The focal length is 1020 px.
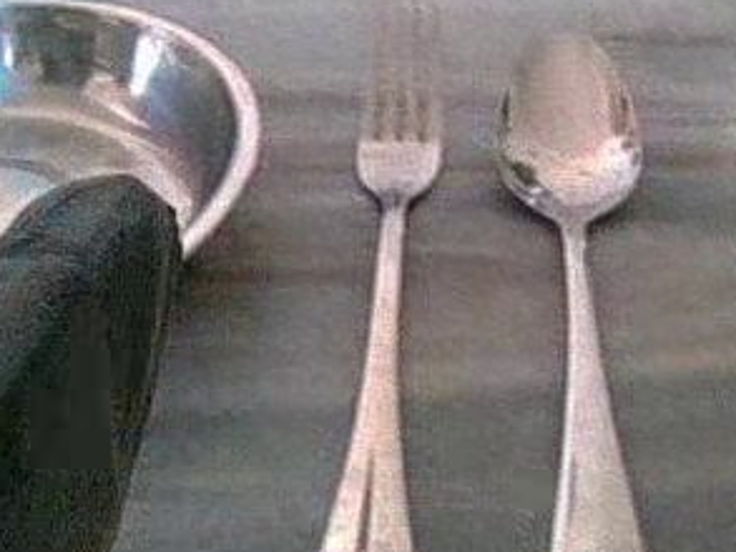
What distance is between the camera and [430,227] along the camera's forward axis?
255mm

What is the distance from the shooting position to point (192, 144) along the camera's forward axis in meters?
0.253

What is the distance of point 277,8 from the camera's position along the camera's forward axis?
0.351 m

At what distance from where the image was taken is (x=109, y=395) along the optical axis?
8.5cm

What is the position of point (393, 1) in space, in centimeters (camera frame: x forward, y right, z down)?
(35.8, 0.9, -9.9)

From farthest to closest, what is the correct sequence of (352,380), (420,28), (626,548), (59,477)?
(420,28) > (352,380) > (626,548) > (59,477)

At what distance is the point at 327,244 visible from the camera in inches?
9.84

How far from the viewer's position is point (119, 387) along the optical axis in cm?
8.8

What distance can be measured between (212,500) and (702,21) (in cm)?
24.8

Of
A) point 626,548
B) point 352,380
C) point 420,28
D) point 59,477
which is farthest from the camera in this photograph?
point 420,28

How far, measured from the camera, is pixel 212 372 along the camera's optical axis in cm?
22.0

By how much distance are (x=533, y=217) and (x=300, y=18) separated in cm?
13.2

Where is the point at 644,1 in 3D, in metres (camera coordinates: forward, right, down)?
(0.360, 0.100, -0.100)

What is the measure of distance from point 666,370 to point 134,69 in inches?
6.18

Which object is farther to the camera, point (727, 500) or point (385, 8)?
point (385, 8)

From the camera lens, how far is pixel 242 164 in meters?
0.227

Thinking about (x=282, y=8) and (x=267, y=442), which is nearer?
(x=267, y=442)

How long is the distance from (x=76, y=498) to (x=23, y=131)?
0.703 ft

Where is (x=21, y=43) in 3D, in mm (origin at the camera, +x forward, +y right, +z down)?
(283, -97, -65)

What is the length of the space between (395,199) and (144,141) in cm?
6.7

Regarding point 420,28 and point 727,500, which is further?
point 420,28

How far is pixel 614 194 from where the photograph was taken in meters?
0.253

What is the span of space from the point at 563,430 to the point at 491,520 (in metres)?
0.026
